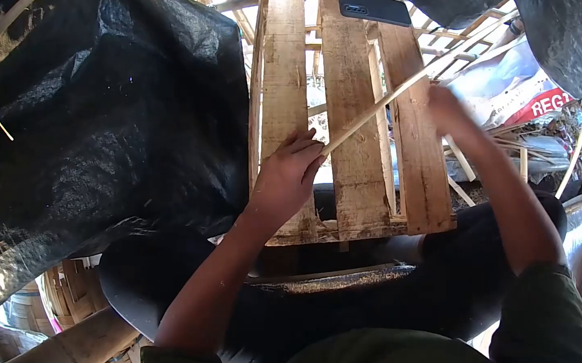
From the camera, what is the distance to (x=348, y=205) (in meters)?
0.375

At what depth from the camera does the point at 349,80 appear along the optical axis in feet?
1.330

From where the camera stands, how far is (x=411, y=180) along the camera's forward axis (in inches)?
14.75

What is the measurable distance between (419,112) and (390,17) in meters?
0.223

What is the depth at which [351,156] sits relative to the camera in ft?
1.286

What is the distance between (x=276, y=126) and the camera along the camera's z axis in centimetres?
39.6

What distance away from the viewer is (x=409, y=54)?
1.339 ft

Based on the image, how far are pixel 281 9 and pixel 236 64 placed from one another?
0.530ft

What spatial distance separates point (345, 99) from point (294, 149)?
144 millimetres

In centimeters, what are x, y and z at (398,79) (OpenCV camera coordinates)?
(19.0, -18.8, 39.6)

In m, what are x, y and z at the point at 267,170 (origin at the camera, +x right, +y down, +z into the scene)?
(-0.030, -0.014, 0.325)

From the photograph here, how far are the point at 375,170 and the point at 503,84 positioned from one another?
1.901 ft

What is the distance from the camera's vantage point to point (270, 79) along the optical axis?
40.5cm

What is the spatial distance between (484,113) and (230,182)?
89.0 centimetres

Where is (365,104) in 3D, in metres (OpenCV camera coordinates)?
(0.125, -0.134, 0.399)

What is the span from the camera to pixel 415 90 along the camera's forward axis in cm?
39.7

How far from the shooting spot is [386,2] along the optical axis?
411 mm
